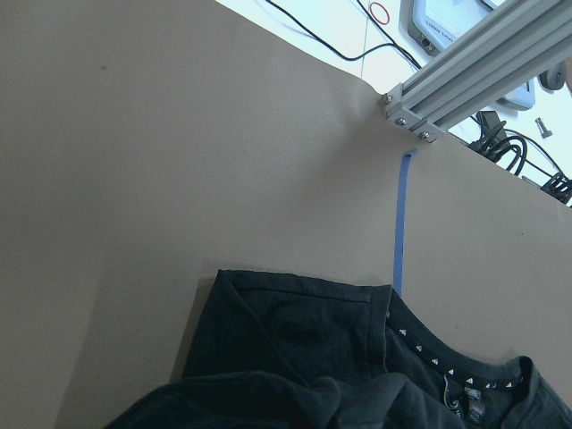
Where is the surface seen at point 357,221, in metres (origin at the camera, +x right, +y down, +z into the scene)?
(0.063, 0.004, 0.364)

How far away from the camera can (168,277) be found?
26.9cm

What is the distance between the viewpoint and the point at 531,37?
1.017 feet

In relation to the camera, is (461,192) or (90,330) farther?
(461,192)

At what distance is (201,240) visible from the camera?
288mm

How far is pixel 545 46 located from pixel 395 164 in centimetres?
15.3

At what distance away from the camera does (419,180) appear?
0.420 metres

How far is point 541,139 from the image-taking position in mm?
805

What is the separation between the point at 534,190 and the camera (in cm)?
52.5

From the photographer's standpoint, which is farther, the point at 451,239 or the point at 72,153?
the point at 451,239

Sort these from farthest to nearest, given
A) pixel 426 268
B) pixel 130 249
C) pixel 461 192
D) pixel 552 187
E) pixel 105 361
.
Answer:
pixel 552 187, pixel 461 192, pixel 426 268, pixel 130 249, pixel 105 361

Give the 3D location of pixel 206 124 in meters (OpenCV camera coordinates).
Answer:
(-0.061, -0.071, 0.320)

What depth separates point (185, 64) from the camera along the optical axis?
0.327 metres

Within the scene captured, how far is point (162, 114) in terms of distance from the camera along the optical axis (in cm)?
30.4

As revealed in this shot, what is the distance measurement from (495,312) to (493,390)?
7.7cm

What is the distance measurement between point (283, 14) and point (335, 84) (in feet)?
0.735

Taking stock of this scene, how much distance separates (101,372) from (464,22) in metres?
0.798

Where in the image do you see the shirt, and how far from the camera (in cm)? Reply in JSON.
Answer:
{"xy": [340, 357], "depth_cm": 30.9}
